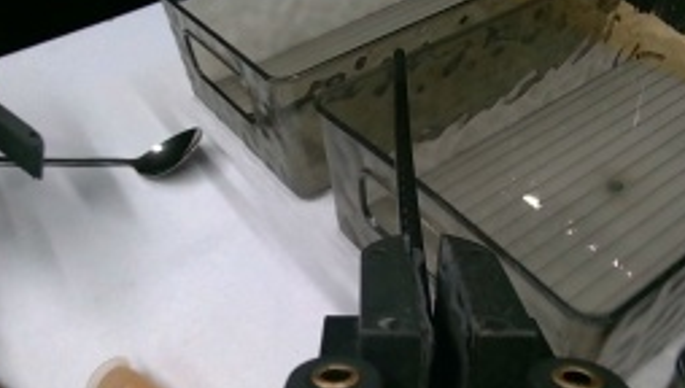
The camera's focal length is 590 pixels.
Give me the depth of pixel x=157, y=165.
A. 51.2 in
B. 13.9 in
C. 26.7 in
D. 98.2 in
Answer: B.
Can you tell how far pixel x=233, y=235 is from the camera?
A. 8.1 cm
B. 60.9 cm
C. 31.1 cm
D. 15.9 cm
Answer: C.
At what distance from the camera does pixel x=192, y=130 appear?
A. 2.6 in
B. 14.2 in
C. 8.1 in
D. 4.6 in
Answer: B.
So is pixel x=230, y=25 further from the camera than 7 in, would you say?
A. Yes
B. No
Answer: A.
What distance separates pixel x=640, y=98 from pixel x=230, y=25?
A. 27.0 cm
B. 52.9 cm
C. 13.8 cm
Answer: A.
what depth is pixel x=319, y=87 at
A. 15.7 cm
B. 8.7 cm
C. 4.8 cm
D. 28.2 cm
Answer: D.
